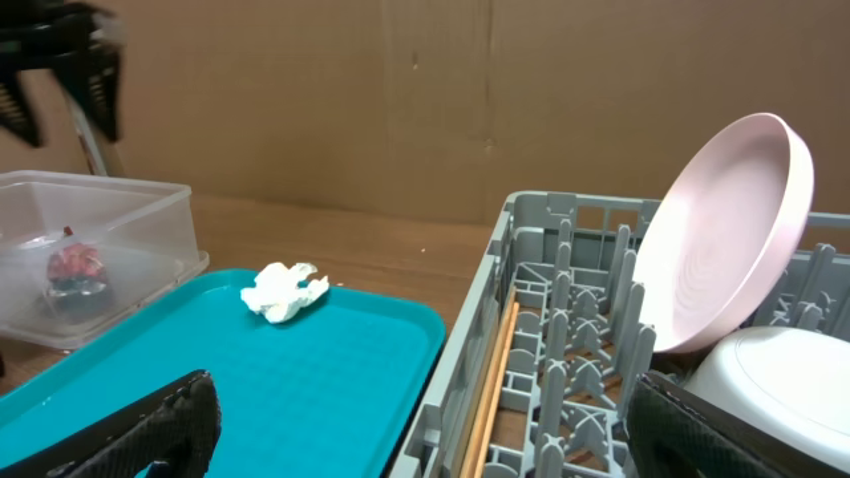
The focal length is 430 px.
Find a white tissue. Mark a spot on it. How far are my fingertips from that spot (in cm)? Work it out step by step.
Where the fingertips would meet: pixel (420, 395), depth ≈ 9.5 cm
White tissue: pixel (275, 299), depth ≈ 41.8 cm
Forward = object depth − fingertip depth = 41.8 − 9.5 = 32.3 cm
Right of the fingertips ≈ -14.1 cm
Down from the fingertips ≈ 2.5 cm
Total distance = √(forward² + right² + down²) = √(32.3² + (-14.1)² + 2.5²) = 35.3 cm
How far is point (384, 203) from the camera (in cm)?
68.6
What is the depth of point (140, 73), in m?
0.758
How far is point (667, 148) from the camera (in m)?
0.517
